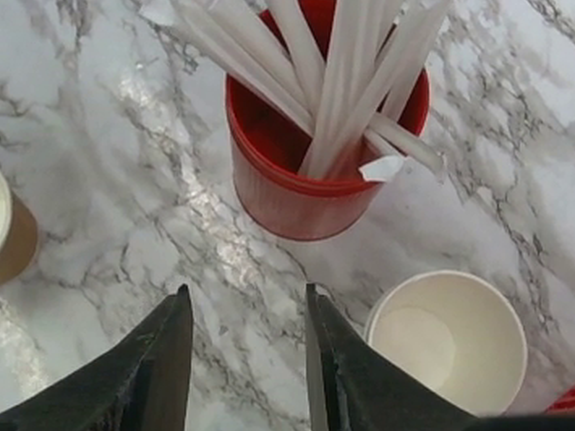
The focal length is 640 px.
* **gripper lateral delta to the red cup seen at (295, 206):** Right 0.8 inches
* **forward gripper travel left to the red cup seen at (295, 206):** 6.5 inches
